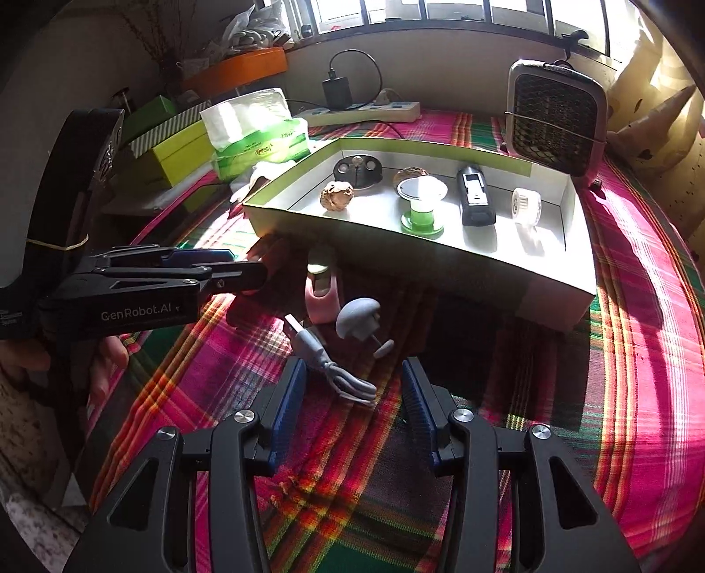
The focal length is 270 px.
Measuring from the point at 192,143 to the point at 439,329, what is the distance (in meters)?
0.579

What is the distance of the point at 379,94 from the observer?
1.332 feet

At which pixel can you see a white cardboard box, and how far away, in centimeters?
(440,269), 13.8 centimeters

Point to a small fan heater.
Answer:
[555,115]

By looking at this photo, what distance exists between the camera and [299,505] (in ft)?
0.304

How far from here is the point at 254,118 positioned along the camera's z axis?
30.3 centimetres

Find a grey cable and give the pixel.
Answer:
(339,370)

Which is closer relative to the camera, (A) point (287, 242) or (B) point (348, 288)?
(B) point (348, 288)

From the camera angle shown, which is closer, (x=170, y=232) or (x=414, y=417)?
(x=414, y=417)

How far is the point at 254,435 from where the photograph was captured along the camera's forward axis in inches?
2.80

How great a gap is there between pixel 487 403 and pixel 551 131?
26.9 cm

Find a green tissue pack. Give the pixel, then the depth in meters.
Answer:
[255, 136], 0.322 meters

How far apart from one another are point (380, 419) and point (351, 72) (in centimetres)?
69.1

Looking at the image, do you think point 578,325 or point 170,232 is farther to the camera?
point 170,232

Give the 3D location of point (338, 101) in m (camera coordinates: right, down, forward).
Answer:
(-0.022, -0.373, 0.422)

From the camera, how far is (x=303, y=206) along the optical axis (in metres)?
0.237

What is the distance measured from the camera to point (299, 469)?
104mm

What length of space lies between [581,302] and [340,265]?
150mm

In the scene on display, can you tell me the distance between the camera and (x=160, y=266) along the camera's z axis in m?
0.160

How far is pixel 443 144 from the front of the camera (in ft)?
0.697

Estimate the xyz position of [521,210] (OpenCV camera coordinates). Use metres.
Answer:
(0.125, -0.062, 0.163)
